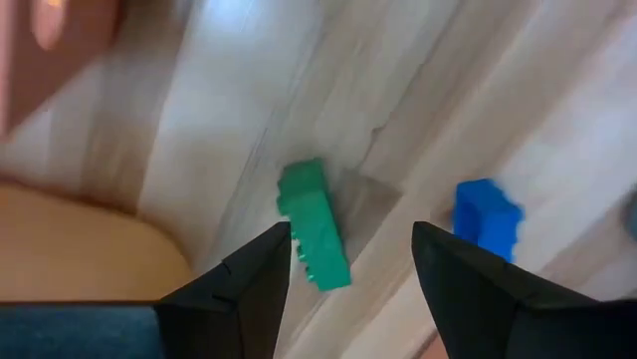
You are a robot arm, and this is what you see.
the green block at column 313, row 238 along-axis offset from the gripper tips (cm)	3.8
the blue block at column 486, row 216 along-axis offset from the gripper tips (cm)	4.4
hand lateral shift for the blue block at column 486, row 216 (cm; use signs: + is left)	-6.9
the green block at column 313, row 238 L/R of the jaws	left
